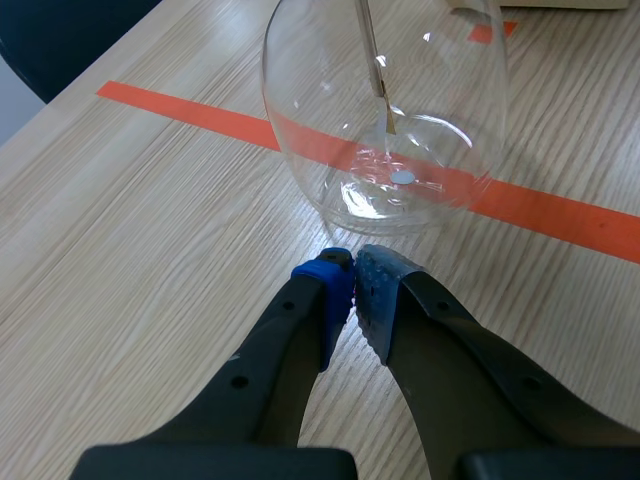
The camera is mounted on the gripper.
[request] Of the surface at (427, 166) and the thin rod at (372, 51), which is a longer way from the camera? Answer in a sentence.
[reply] As for the surface at (427, 166) and the thin rod at (372, 51), the farther away is the surface at (427, 166).
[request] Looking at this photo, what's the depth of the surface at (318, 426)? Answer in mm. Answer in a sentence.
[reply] The camera is separated from the surface at (318, 426) by 148 millimetres.
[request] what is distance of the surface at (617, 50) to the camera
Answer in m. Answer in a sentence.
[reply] The estimated depth of the surface at (617, 50) from the camera is 0.193 metres.
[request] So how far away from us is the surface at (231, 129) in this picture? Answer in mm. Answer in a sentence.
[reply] From the lens, the surface at (231, 129) is about 267 millimetres away.
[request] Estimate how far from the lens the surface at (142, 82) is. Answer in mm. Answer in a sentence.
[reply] In camera coordinates, the surface at (142, 82) has a depth of 350 millimetres.
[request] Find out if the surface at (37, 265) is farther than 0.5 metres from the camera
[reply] no
